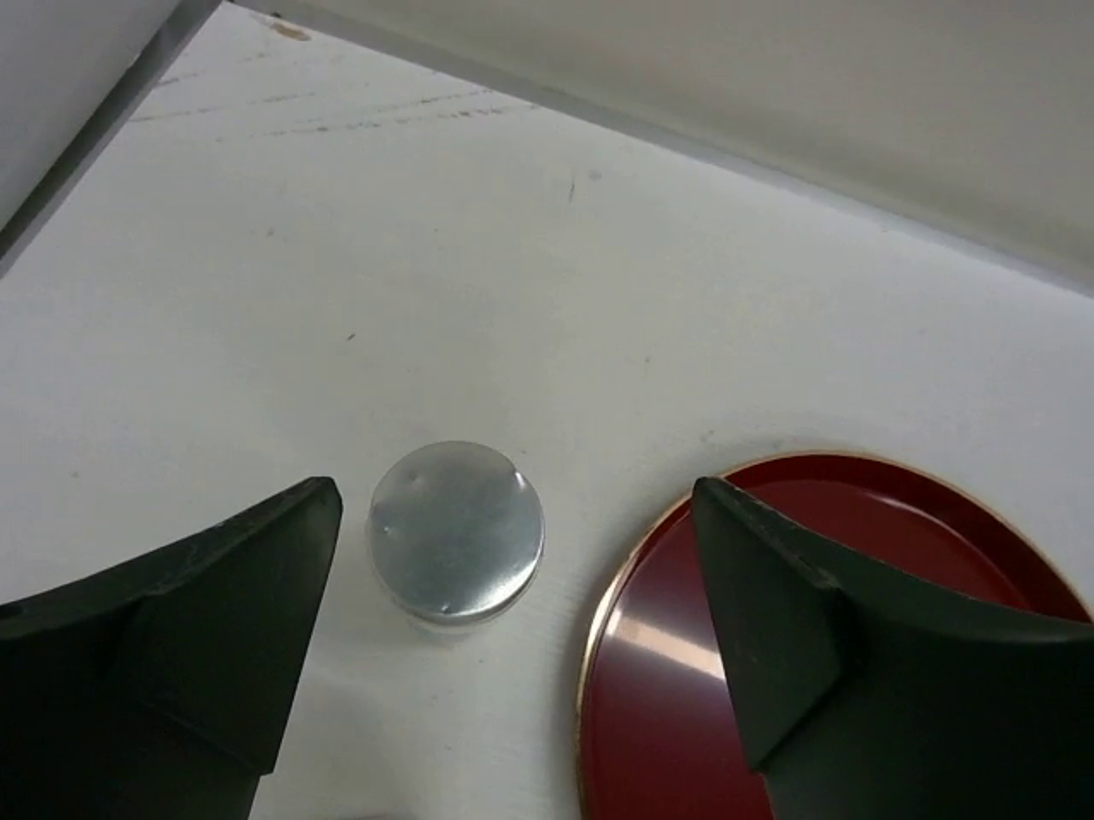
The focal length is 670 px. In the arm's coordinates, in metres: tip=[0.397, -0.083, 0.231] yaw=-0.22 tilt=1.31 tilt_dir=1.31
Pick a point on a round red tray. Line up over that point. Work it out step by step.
Round red tray: pixel (658, 747)
Going straight down, the gripper lands at: (486, 558)
Offset right in the picture ≈ 0.101 m
Offset up in the picture ≈ -0.059 m
Picture right, in the arm's axes = (cos(yaw), sin(yaw)) = (cos(-0.22), sin(-0.22)) = (0.976, -0.218)
Picture up, in the arm's axes = (-sin(yaw), cos(yaw)) = (0.218, 0.976)
Move = offset right × picture right + offset up × picture up = 0.101 × (0.976, -0.218) + (-0.059) × (0.218, 0.976) = (0.086, -0.080) m
Goal = tip + move = (0.397, -0.083) + (0.086, -0.080) = (0.483, -0.163) m
Length of the move = √(0.086² + (-0.080)²) = 0.117 m
Lined up before moving (within 0.02 m)? 0.117 ≥ 0.02, so no
